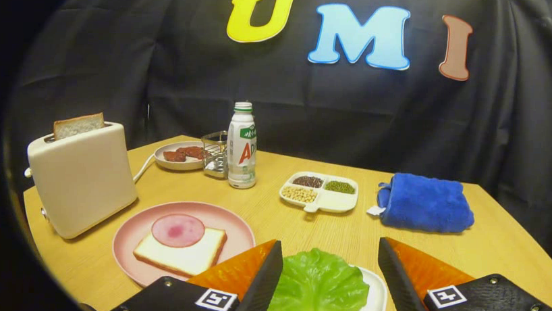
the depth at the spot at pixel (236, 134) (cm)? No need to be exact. 41
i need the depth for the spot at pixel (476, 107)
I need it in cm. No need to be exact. 49
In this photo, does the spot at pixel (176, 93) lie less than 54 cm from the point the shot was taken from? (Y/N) N
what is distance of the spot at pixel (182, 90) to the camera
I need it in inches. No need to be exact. 35
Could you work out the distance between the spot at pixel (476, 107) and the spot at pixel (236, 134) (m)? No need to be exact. 0.74
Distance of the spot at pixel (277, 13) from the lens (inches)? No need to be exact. 24
